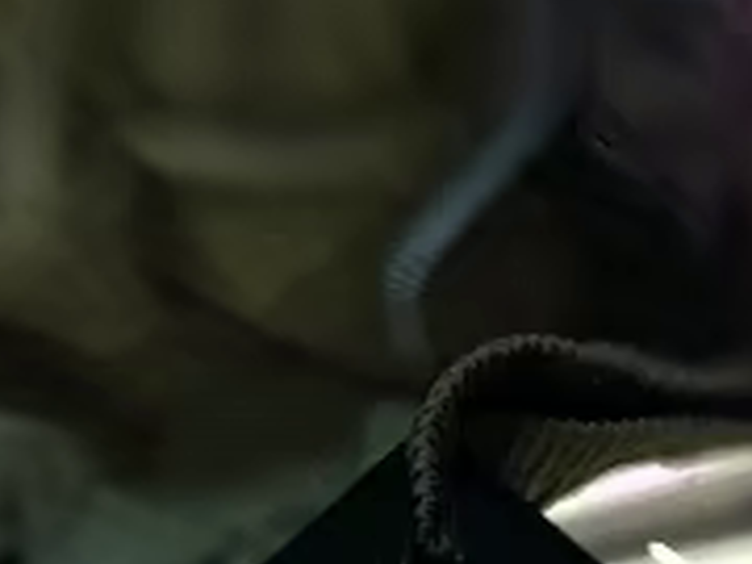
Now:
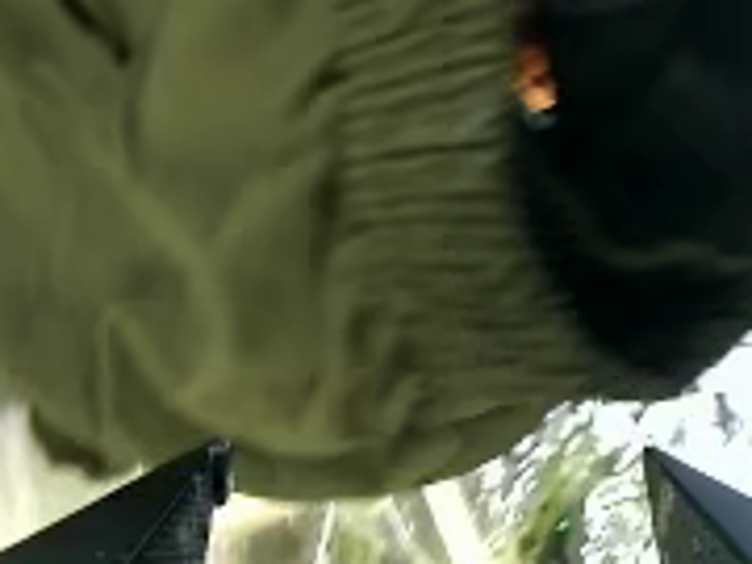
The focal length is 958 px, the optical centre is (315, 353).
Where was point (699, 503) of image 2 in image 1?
on the gripper
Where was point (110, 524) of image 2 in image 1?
on the gripper
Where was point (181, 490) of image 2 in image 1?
on the gripper
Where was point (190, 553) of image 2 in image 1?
on the gripper
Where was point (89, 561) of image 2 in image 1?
on the gripper
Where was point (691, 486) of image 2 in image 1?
on the gripper
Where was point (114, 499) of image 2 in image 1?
on the gripper
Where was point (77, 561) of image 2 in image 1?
on the gripper
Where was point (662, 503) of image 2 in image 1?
on the gripper
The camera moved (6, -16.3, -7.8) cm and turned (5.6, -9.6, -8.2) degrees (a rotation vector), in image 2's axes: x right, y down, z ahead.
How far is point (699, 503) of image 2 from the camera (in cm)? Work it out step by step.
Same point in image 1: it moves with the camera, so can't triangulate
Depth by eye ~ 13.7 cm
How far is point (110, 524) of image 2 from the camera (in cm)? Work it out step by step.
Same point in image 1: it moves with the camera, so can't triangulate
Depth by eye ~ 12.9 cm
